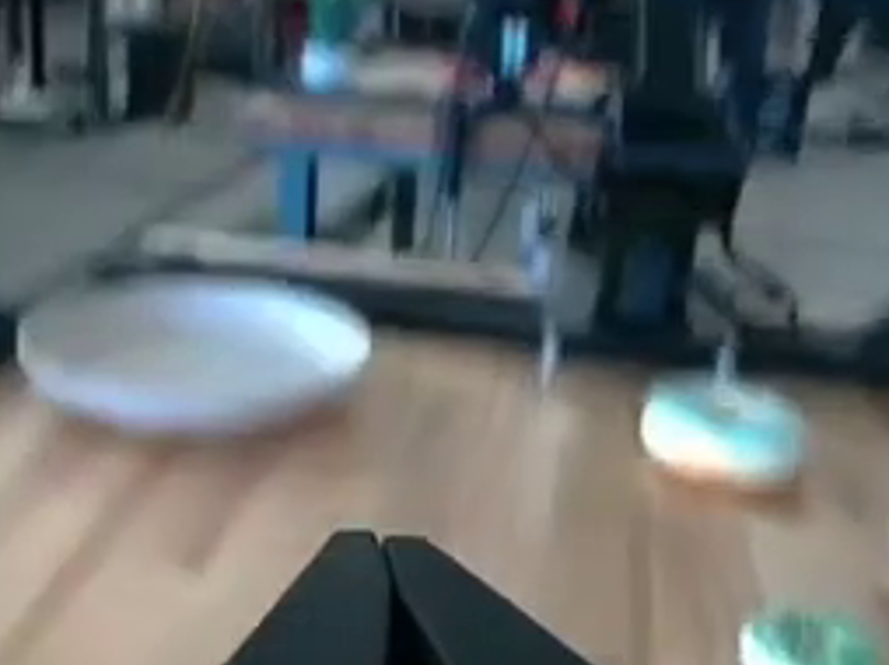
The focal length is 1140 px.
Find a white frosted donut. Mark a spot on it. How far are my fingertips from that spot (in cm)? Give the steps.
Where the fingertips would meet: at (399, 597), depth ≈ 11.0 cm
White frosted donut: at (719, 428), depth ≈ 56.0 cm
Ahead = object depth - fingertip depth = 56.0 - 11.0 = 45.0 cm
Right of the fingertips ≈ 20.0 cm
Down from the fingertips ≈ -0.4 cm
Straight-line distance = √(ahead² + right² + down²) = √(45.0² + 20.0² + (-0.4)²) = 49.2 cm
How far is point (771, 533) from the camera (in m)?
0.513
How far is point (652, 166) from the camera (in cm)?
67.1
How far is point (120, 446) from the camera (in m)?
0.576
